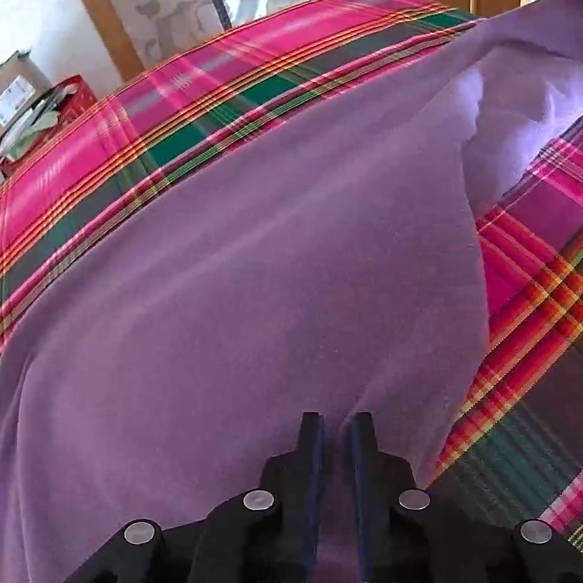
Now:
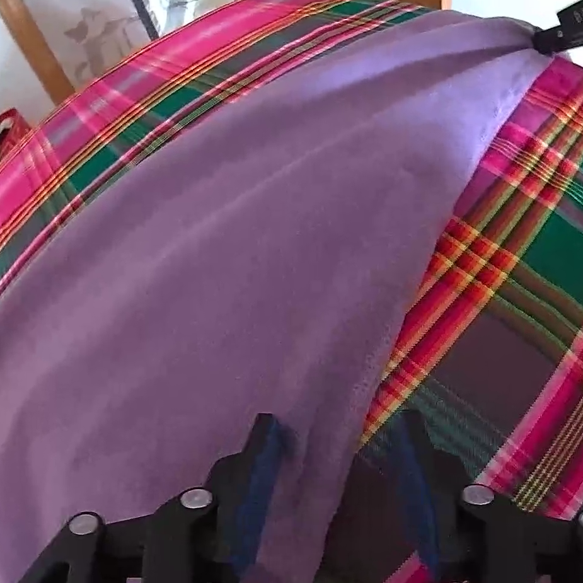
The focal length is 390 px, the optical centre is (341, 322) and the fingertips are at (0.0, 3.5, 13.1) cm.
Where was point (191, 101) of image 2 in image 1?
[284, 91]
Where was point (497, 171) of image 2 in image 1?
out of view
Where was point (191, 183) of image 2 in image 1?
[289, 172]
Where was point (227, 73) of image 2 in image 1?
[321, 68]
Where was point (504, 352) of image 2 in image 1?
out of view
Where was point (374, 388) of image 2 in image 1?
[465, 406]
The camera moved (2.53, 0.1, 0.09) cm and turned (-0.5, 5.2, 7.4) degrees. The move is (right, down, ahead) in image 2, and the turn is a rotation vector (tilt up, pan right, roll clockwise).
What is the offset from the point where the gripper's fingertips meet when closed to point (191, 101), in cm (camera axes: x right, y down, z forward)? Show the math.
In image 1: (284, 91)
Lens distortion: too large to triangulate
Depth by eye ~ 23.0 cm
Right of the camera ~ -10.7 cm
Down from the camera ~ -15.8 cm
Offset = (right, down, depth) - fingertips = (-10.7, -15.8, 23.0) - (0.0, 3.5, 13.1) = (-10.7, -19.3, 9.9) cm
Between the fingers? no
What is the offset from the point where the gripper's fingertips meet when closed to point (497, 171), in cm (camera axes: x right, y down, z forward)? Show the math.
In image 1: out of view, so can't triangulate
Depth by eye ~ 16.7 cm
Right of the camera ~ 7.5 cm
Down from the camera ~ -7.3 cm
Offset = (right, down, depth) - fingertips = (7.5, -7.3, 16.7) - (0.0, 3.5, 13.1) = (7.5, -10.8, 3.6) cm
Between the fingers? no
